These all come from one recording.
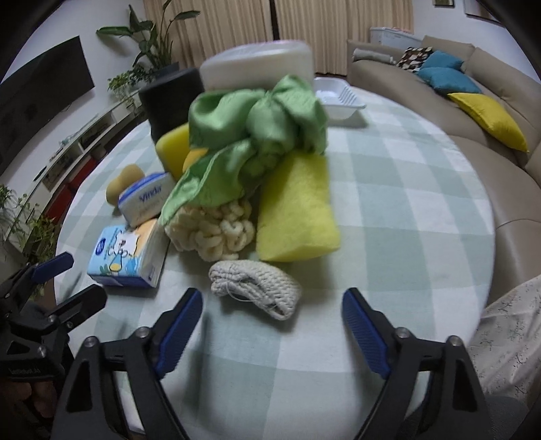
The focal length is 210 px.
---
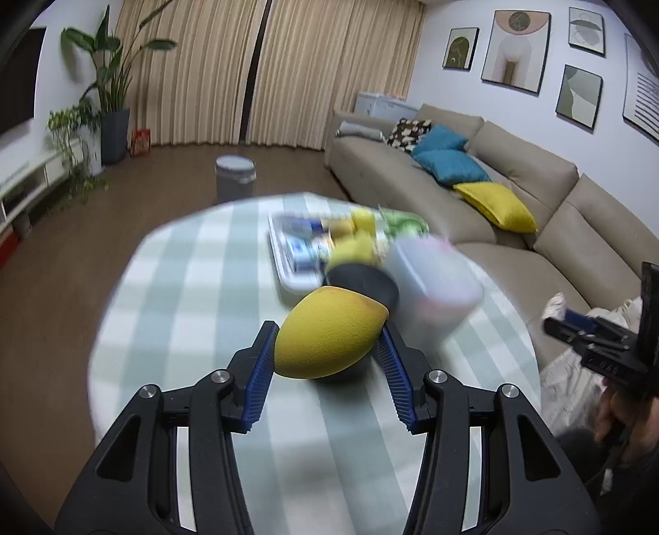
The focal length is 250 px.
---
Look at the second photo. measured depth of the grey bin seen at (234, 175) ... 1150 millimetres.
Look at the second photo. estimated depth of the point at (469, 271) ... 245 millimetres.
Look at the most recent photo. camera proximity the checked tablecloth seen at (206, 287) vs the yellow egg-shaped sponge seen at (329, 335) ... The yellow egg-shaped sponge.
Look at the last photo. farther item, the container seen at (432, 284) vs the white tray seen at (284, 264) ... The white tray.
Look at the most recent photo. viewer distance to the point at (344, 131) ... 1871 millimetres.
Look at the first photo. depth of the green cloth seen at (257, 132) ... 107 millimetres.
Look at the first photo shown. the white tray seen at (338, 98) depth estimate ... 322 millimetres.
